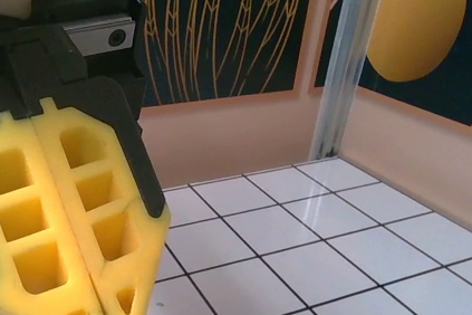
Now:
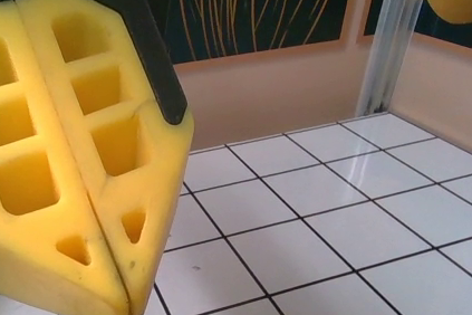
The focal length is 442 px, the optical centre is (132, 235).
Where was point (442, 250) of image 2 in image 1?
[386, 288]
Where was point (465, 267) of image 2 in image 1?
[407, 304]
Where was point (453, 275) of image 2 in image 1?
[396, 311]
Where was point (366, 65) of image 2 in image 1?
[317, 113]
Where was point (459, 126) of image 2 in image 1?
[399, 172]
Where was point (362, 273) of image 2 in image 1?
[315, 309]
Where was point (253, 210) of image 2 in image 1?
[215, 248]
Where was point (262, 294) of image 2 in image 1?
out of view
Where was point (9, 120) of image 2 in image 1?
moved
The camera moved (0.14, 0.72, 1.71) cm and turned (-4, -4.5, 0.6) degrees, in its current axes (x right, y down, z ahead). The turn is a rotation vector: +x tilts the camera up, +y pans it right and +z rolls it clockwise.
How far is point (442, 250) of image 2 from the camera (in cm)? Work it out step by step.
In image 1: (386, 288)
Lens distortion: small
With the camera's turn undone = (386, 288) rotated by (4, 4.5, -0.6) degrees = (433, 256)
Shift in x = 433 − 442 = -9 px, too small to triangulate
Depth by eye ≈ 46.7 cm
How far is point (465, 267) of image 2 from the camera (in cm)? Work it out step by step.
In image 1: (407, 304)
Lens distortion: too large to triangulate
Depth by eye ≈ 44.6 cm
